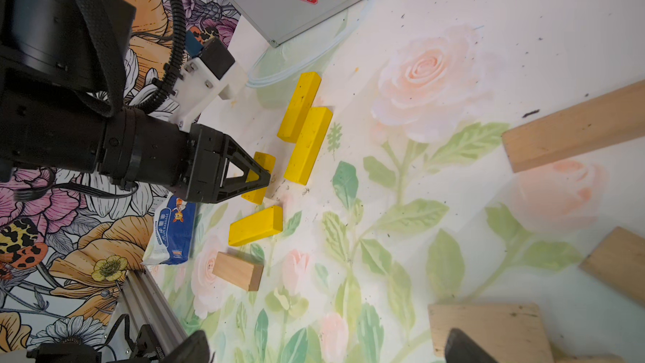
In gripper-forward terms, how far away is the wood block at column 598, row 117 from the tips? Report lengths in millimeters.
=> I'd say 87 mm.
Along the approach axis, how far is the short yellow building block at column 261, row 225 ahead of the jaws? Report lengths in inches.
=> Close to 7.7 in.
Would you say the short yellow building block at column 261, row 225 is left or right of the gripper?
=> I'm going with left.
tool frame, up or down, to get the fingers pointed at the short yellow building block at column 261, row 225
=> Shift down.
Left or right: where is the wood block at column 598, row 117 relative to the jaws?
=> For the wood block at column 598, row 117, it's right.
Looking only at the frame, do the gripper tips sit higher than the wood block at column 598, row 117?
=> No.
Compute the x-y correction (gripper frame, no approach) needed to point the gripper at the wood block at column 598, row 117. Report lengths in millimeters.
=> You'd move 159 mm to the right and 65 mm up.
